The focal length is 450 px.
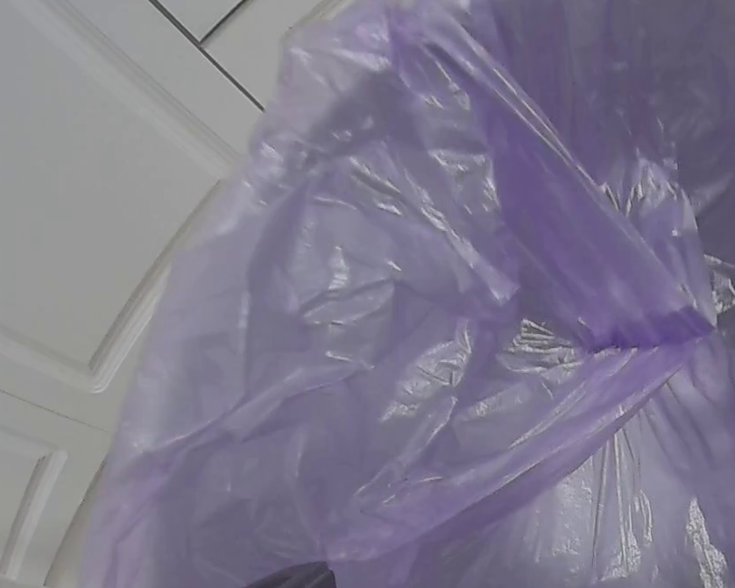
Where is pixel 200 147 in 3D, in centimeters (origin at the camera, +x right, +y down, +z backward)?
(-16.5, -13.8, -44.5)

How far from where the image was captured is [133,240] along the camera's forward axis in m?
0.461

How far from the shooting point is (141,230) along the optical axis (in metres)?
0.460

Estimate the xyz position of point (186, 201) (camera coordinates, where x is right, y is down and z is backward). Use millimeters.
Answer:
(-182, -91, -465)

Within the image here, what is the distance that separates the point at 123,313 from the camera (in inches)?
19.34

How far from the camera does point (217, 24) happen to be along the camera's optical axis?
39.2cm

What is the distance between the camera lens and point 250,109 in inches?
17.47

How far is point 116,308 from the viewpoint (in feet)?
1.590

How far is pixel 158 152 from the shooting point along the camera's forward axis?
1.413 feet

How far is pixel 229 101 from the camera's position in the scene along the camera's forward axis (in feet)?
1.417

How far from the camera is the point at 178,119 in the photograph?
42.3 cm
